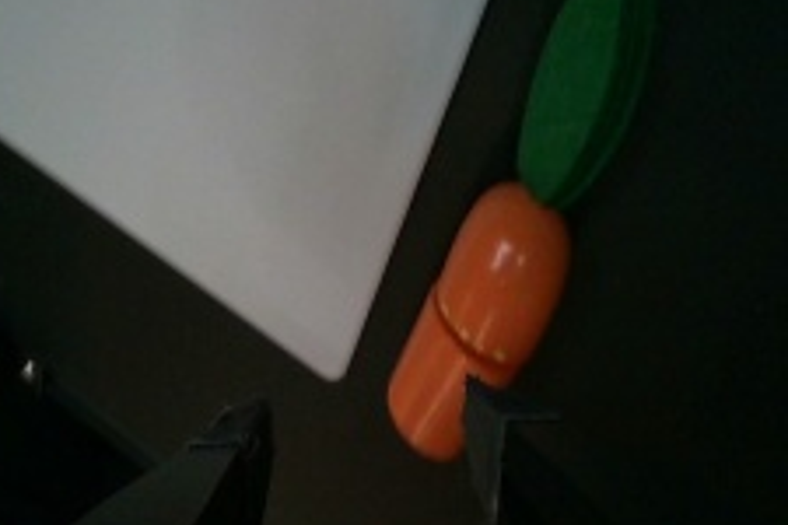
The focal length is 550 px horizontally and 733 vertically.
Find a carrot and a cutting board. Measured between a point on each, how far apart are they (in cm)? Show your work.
Carrot: at (485, 309), depth ≈ 16.8 cm
Cutting board: at (208, 78), depth ≈ 20.4 cm
Gap across the image ≈ 11.5 cm
Depth gap = 20.4 - 16.8 = 3.6 cm
Distance = sqrt(gap across the image^2 + depth gap^2) = sqrt(11.5^2 + 3.6^2) = 12.1 cm
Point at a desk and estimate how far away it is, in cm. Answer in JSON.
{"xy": [674, 253], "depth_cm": 16.4}
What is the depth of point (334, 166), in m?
0.20
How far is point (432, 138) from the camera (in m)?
0.18
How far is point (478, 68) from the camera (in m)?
0.17
